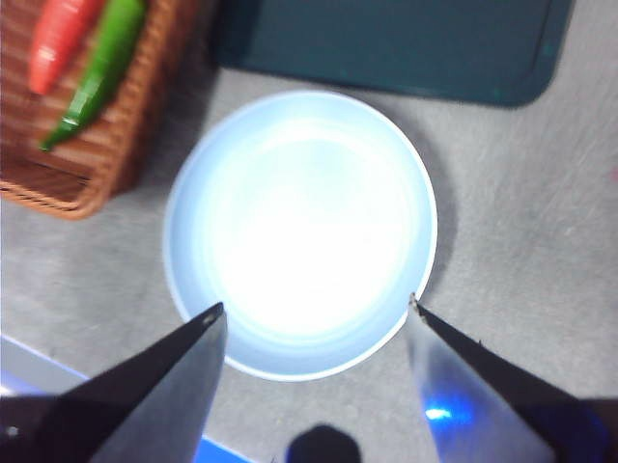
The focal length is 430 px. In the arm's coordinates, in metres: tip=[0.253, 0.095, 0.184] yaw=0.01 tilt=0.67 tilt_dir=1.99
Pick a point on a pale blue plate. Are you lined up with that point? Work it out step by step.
Pale blue plate: at (300, 230)
Going straight down, the gripper lands at: (387, 325)
Gap right in the picture: about -0.063 m
Gap up in the picture: about 0.070 m
Picture right, in the arm's axes = (cos(yaw), sin(yaw)) = (cos(0.01), sin(0.01)) = (1.000, 0.010)
Picture up, in the arm's axes = (-sin(yaw), cos(yaw)) = (-0.010, 1.000)
Move = gap right * picture right + gap up * picture up = -0.063 * (1.000, 0.010) + 0.070 * (-0.010, 1.000) = (-0.064, 0.069) m
Goal = tip + move = (0.253, 0.095) + (-0.064, 0.069) = (0.189, 0.164) m
Distance to move = sqrt((-0.064)^2 + 0.069^2) = 0.094 m
Lined up (within 0.02 m)? 0.094 >= 0.02, so no
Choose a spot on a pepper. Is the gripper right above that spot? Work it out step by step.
Pepper: at (99, 70)
Going straight down, the gripper lands at: (387, 325)
Gap right in the picture: about -0.219 m
Gap up in the picture: about 0.199 m
Picture right, in the arm's axes = (cos(yaw), sin(yaw)) = (cos(0.01), sin(0.01)) = (1.000, 0.010)
Picture up, in the arm's axes = (-sin(yaw), cos(yaw)) = (-0.010, 1.000)
Move = gap right * picture right + gap up * picture up = -0.219 * (1.000, 0.010) + 0.199 * (-0.010, 1.000) = (-0.221, 0.197) m
Goal = tip + move = (0.253, 0.095) + (-0.221, 0.197) = (0.032, 0.292) m
Distance to move = sqrt((-0.221)^2 + 0.197^2) = 0.296 m
Lined up (within 0.02 m)? 0.296 >= 0.02, so no
